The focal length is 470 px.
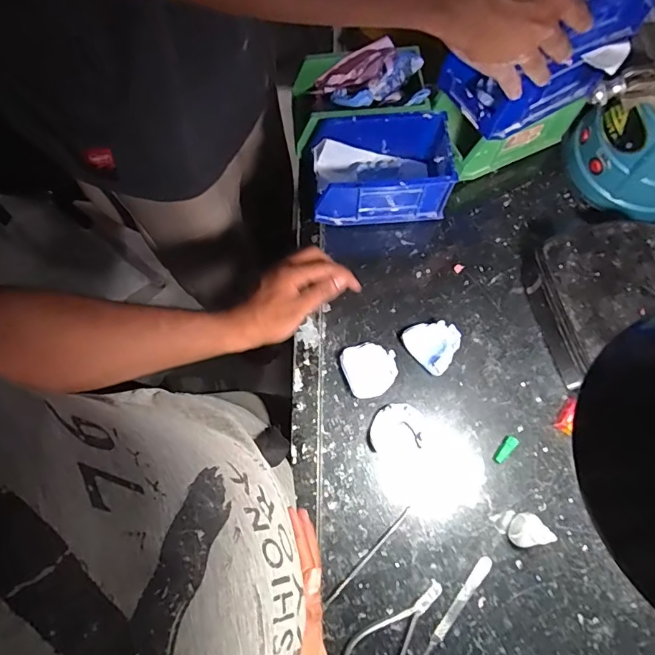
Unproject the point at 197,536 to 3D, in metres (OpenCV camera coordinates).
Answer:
(-0.067, 0.107, 0.240)

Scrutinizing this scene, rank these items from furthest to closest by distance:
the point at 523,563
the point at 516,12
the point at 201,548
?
1. the point at 523,563
2. the point at 516,12
3. the point at 201,548

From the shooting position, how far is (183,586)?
0.707ft

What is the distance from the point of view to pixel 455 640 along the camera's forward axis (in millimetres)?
477

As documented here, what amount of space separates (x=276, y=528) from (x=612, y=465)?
0.699 ft

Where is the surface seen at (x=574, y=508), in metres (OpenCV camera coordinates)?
(0.269, 0.196, 0.511)

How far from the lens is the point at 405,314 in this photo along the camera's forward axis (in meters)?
0.577

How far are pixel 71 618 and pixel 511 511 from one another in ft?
1.533

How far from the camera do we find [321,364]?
565 millimetres

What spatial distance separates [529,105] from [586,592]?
52.4 centimetres

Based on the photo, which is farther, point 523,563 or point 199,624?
point 523,563

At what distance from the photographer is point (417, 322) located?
57.2cm

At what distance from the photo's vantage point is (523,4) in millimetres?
349

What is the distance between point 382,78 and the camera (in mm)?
550

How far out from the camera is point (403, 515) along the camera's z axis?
20.11 inches

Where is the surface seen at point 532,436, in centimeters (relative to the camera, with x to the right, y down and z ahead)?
(23.2, 12.3, 53.2)

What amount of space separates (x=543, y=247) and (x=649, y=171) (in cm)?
15.0

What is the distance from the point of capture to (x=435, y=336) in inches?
21.61

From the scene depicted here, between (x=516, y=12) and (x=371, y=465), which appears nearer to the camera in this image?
(x=516, y=12)

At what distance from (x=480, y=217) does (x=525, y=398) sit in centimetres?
23.8

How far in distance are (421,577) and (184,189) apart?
1.770 ft

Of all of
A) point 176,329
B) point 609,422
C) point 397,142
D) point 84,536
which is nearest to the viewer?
point 84,536

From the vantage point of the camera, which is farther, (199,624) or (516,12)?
(516,12)
